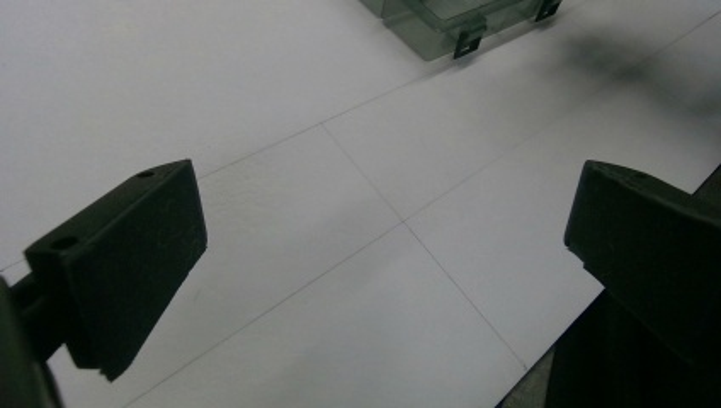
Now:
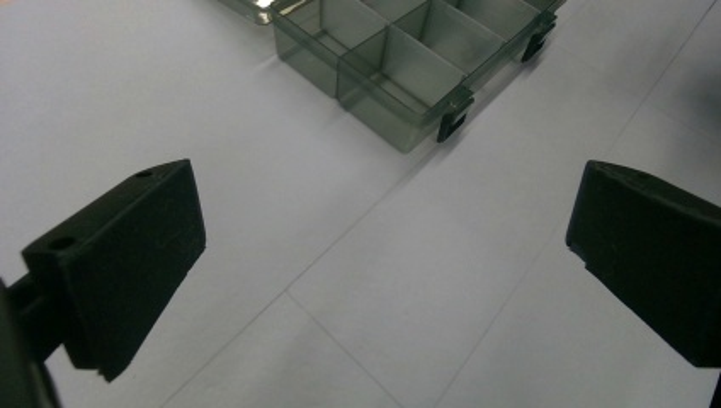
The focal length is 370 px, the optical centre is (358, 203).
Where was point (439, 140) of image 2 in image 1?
[455, 57]
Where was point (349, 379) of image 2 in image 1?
[355, 184]
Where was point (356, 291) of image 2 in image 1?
[371, 136]
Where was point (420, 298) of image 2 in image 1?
[418, 150]
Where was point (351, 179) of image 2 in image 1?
[381, 70]
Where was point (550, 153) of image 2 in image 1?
[542, 86]
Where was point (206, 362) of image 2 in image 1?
[257, 151]
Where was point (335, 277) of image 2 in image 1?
[358, 124]
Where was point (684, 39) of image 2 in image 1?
[681, 35]
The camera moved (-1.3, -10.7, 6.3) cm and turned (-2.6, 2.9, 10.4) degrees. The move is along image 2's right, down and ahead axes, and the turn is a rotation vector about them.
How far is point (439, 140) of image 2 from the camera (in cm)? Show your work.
Match in image 1: (455, 57)
Lens distortion: small
Without the rotation = (455, 57) rotated by (2.6, -2.9, -10.4) degrees = (407, 25)
Disparity in y = 25 - 140 = -115 px
Pixels from centre = 25 - 203 = -178 px
Depth = (focal length × move down - pixels from centre × move ahead) / disparity = (370 × (-10.7) - (-178) × 6.3) / (-115) = (-3959 - (-1121.4)) / (-115) = -2837.6 / (-115) = 24.7 cm
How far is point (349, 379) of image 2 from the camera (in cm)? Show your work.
Match in image 1: (355, 184)
Lens distortion: small
Without the rotation = (355, 184) rotated by (2.6, -2.9, -10.4) degrees = (331, 170)
Disparity in y = 170 - 379 = -209 px
Pixels from centre = 170 - 203 = -33 px
Depth = (focal length × move down - pixels from centre × move ahead) / disparity = (370 × (-10.7) - (-33) × 6.3) / (-209) = (-3959 - (-207.9)) / (-209) = -3751.1 / (-209) = 17.9 cm
